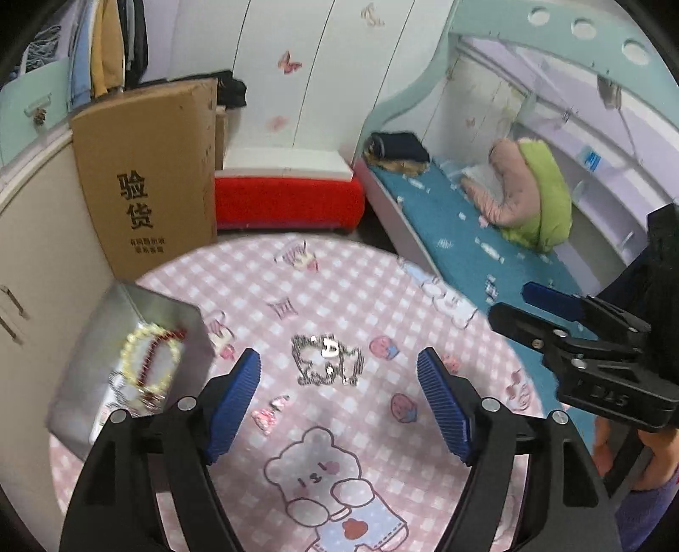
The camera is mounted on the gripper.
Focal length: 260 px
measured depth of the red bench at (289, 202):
121.1 centimeters
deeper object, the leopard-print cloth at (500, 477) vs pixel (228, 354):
not found
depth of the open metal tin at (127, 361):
17.5 centimeters
